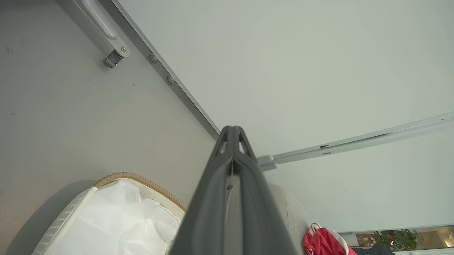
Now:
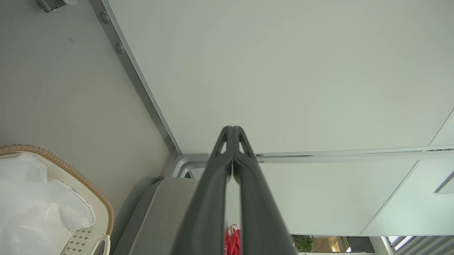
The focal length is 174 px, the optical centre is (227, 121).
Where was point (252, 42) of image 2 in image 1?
[284, 31]
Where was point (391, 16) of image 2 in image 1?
out of view
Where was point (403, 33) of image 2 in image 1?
out of view
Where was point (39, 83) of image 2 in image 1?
[119, 124]
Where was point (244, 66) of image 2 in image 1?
[283, 57]
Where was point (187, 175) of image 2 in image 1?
hidden
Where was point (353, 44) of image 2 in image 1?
out of view
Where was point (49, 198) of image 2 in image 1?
[145, 215]
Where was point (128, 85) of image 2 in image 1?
[183, 108]
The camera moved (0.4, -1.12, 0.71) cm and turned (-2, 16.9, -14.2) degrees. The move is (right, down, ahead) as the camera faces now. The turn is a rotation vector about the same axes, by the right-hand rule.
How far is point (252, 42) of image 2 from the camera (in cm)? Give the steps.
Match in image 1: (284, 31)
Lens distortion: small
Without the rotation = (284, 31) rotated by (2, -16.9, 14.2) degrees = (251, 39)
Parallax in y = 39 - 42 = -3 px, too small to triangulate
Estimated depth: about 51.8 cm
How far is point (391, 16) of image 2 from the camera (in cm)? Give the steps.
Match in image 1: out of view, so can't triangulate
Estimated depth: about 42.4 cm
